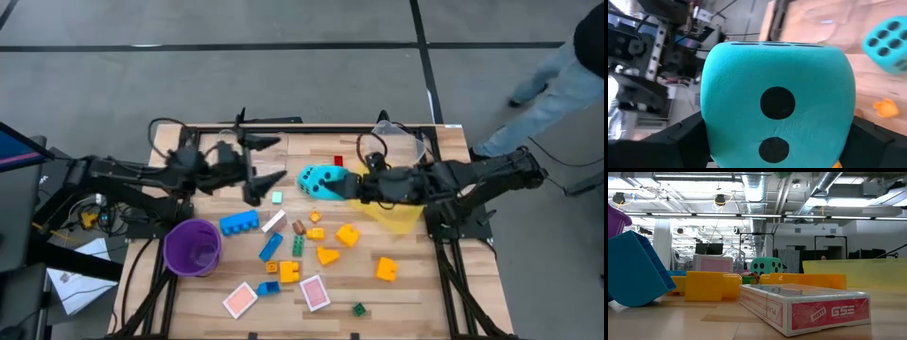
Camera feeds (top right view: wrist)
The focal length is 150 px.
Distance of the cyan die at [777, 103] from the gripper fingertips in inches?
1.4 in

